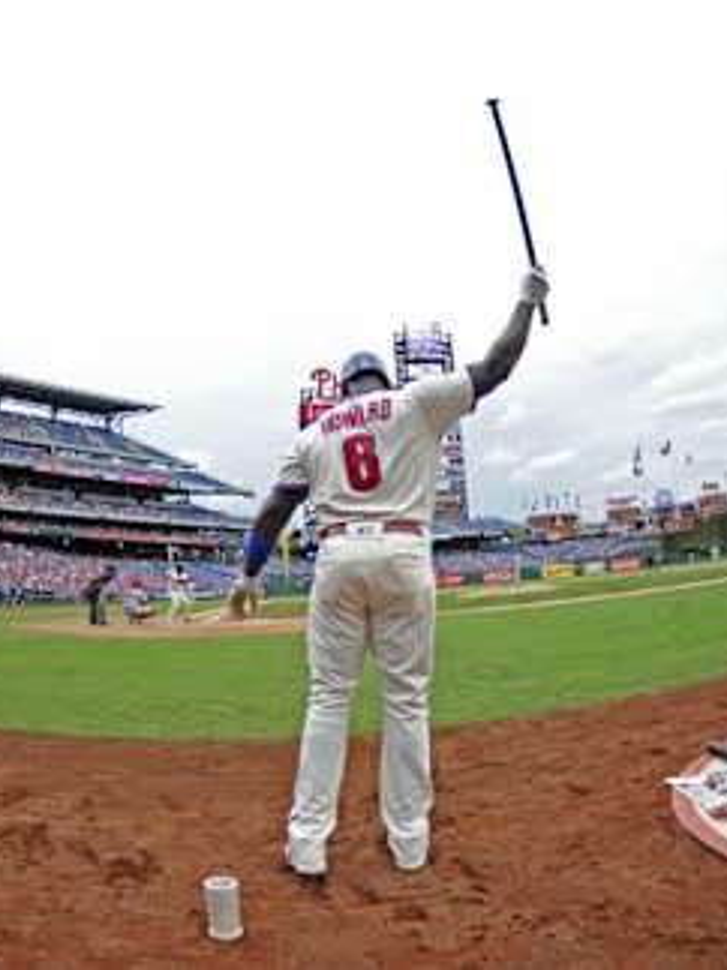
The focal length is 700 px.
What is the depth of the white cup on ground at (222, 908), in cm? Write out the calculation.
Edges: (219, 874), (226, 942)
Physical size ≈ 24.3 cm
Apparent size = √((226 − 219)² + (942 − 874)²) = 68 px
Depth = focal length × physical size ÷ apparent size = 700 × 24.3 ÷ 68 = 250.1 cm
